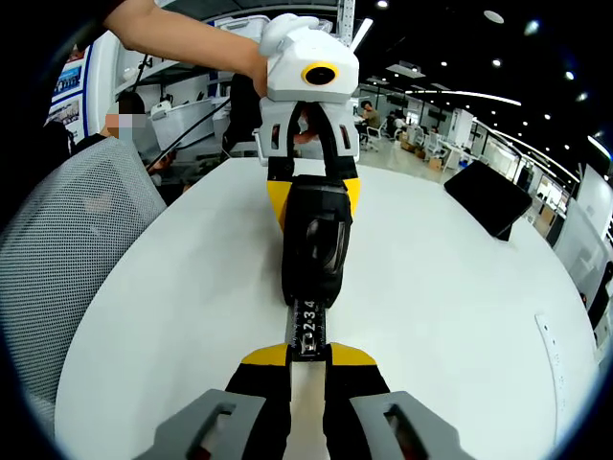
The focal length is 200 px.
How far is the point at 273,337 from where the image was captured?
0.449 ft

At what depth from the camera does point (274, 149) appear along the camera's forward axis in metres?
0.164

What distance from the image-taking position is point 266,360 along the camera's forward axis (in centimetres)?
8.2

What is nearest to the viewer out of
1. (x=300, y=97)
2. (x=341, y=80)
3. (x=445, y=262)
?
(x=341, y=80)

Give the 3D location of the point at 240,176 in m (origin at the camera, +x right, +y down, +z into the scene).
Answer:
(-0.136, -0.135, 0.374)

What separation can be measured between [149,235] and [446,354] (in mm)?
362

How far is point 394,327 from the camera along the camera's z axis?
0.147 m

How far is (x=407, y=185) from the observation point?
1.400 ft

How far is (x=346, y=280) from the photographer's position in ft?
0.623

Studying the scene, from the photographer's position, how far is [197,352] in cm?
11.6

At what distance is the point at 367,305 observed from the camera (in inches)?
6.55

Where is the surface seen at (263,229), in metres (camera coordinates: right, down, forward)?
(-0.055, -0.018, 0.243)

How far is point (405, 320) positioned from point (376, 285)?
46mm

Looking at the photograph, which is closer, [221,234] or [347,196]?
[347,196]

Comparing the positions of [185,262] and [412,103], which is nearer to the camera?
[185,262]

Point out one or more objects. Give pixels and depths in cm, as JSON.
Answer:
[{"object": "printed blade", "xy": [309, 330], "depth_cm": 12.6}, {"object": "case", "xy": [315, 243], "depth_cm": 13.2}]

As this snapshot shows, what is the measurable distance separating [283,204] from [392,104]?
6.074 meters

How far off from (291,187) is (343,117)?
98mm
